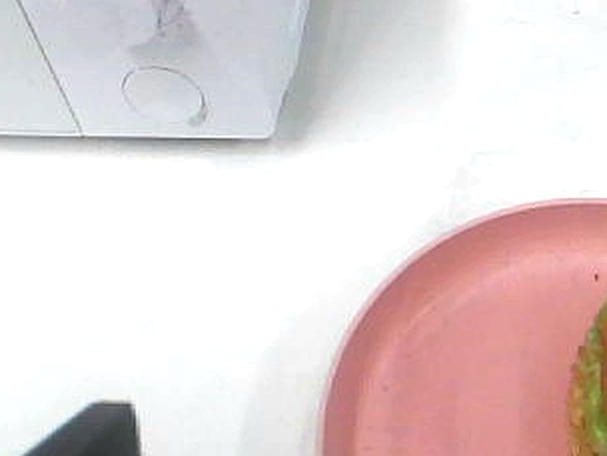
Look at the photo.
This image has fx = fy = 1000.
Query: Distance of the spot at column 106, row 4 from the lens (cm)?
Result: approximately 39.6 cm
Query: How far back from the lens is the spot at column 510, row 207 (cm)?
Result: approximately 45.0 cm
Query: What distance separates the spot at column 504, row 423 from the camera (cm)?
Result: approximately 38.7 cm
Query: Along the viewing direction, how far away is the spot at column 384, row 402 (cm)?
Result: approximately 39.5 cm
